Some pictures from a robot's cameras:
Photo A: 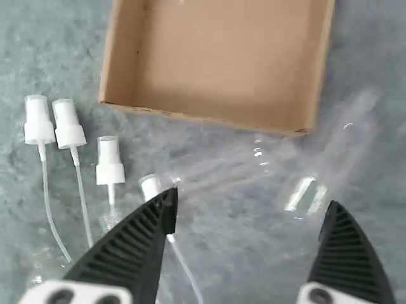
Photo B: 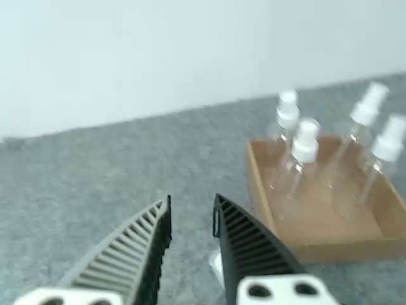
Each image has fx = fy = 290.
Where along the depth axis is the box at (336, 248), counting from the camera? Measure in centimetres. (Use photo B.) 27.4
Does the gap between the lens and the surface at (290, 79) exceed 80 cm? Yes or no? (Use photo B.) no
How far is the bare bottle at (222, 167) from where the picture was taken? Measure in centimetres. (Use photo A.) 26.3
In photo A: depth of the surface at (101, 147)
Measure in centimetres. 26.7
